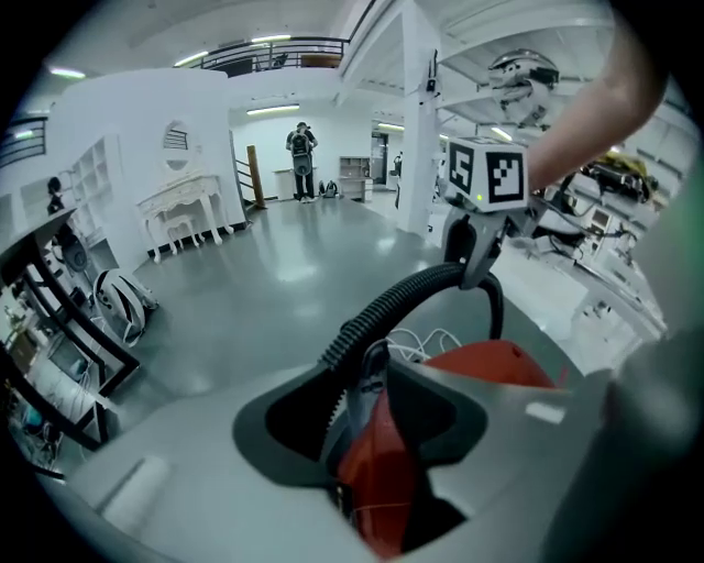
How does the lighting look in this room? Bright, cool overhead lighting
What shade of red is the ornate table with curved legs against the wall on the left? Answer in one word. White
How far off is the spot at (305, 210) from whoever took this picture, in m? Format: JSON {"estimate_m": 2.62}
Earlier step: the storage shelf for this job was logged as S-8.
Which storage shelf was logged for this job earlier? The storage shelf was logged as S-8.
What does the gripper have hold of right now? It is holding a black ribbed hose.
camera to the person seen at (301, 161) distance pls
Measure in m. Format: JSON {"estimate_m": 2.97}
